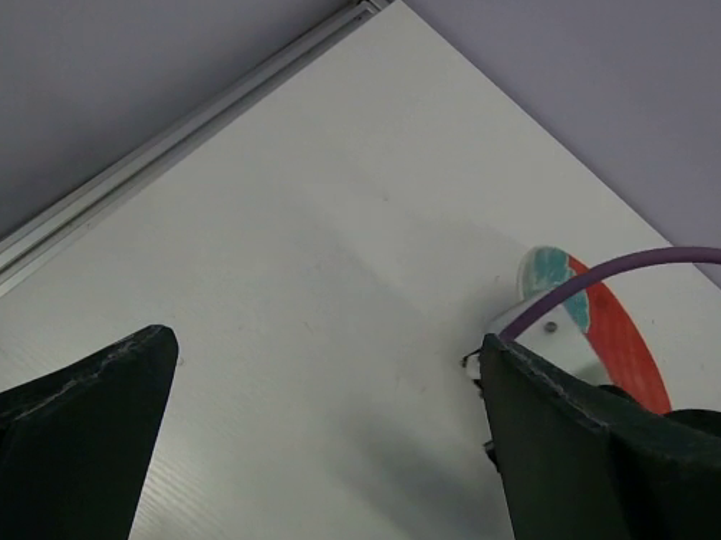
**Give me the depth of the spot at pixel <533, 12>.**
26.2 in.

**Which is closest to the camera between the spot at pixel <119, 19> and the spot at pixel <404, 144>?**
The spot at pixel <119, 19>.

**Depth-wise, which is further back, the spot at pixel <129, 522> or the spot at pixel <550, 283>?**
The spot at pixel <550, 283>.

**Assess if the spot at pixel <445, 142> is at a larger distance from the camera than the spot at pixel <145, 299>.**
Yes.

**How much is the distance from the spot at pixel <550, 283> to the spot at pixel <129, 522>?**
16.6 in.

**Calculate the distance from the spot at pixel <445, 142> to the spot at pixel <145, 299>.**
14.9 in.

